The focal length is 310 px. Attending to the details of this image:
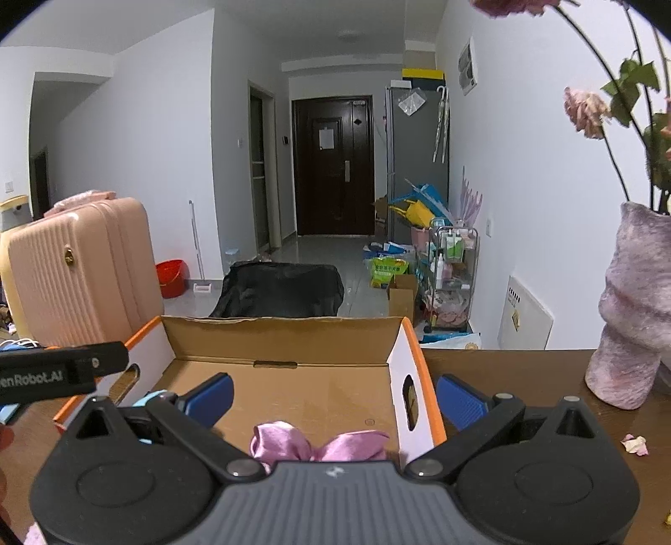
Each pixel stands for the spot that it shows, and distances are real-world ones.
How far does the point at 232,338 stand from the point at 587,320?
836 mm

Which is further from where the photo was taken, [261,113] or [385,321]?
[261,113]

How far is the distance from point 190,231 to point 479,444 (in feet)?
9.68

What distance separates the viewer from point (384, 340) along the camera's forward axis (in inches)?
14.75

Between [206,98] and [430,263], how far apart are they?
2275 millimetres

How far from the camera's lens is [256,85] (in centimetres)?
286.9

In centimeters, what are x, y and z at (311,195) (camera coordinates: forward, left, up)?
(453.0, 36.5, 161.7)

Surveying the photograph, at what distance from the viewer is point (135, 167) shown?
93.64 inches

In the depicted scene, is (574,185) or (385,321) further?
(574,185)

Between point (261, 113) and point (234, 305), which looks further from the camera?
point (261, 113)

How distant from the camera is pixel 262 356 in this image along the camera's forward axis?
0.40 meters

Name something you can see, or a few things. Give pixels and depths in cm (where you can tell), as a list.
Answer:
- mauve vase [633,310]
- purple satin bow [355,447]: 20.7 cm

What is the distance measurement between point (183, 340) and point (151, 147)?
2856 millimetres

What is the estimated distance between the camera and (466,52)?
1.37 meters

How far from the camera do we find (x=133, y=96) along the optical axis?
2.07 metres

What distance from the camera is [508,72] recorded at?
0.94 metres

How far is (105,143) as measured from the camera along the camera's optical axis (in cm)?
229.3

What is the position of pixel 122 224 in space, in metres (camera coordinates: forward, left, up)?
(0.357, 0.301, 0.111)
